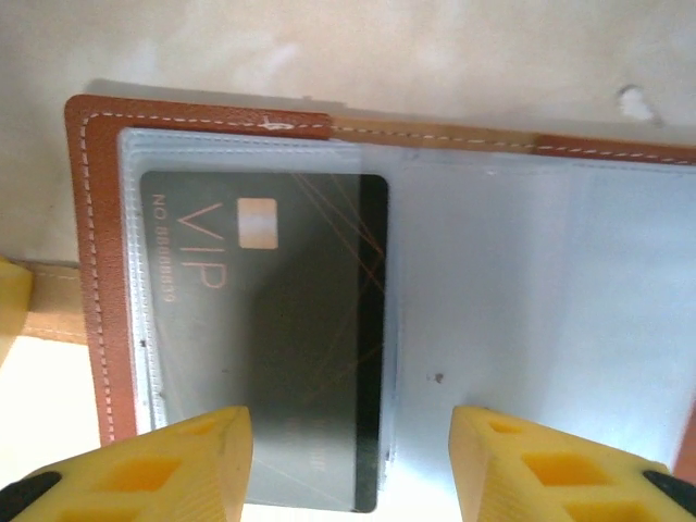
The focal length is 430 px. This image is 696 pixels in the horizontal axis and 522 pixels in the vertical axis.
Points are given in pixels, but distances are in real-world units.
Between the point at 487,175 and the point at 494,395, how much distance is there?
0.171 ft

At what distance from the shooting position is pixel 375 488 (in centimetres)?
11.0

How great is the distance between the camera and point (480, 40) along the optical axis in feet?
0.29

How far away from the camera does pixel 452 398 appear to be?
0.338 ft

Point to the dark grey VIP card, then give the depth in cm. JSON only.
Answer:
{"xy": [272, 325], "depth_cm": 10.0}

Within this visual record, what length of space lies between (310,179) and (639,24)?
0.07 meters

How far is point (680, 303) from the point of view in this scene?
97 mm

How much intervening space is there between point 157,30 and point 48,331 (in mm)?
82

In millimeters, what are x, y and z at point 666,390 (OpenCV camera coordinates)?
(77, 30, 102)

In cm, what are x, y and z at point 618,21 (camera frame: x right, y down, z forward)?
(5.6, -5.0, 8.7)

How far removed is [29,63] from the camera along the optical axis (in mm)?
96

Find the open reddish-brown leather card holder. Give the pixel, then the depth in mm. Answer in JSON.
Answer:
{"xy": [92, 271], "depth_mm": 104}

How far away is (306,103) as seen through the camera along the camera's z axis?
0.10 meters

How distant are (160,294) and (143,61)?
0.05m

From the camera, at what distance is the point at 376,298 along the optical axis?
0.319 ft

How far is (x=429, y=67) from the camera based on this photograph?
3.61 inches
